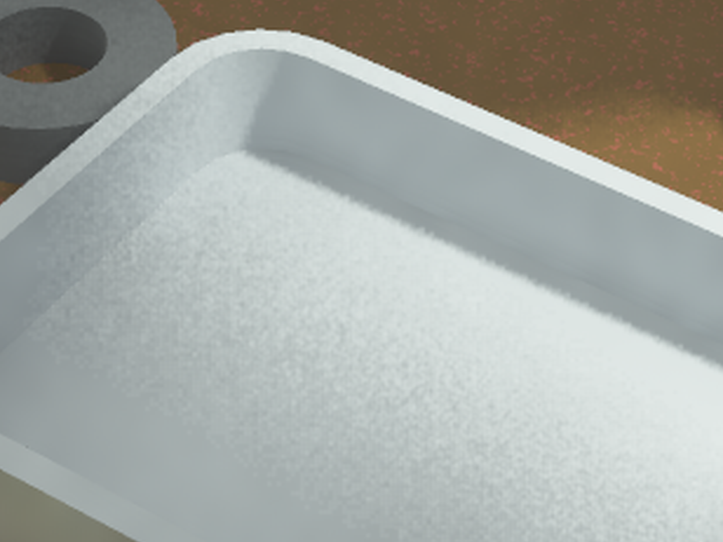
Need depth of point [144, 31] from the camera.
64.0 cm

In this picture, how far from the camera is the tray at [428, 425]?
56.3 cm

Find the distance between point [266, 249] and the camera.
60.5 cm

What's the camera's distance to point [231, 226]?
61.1 cm

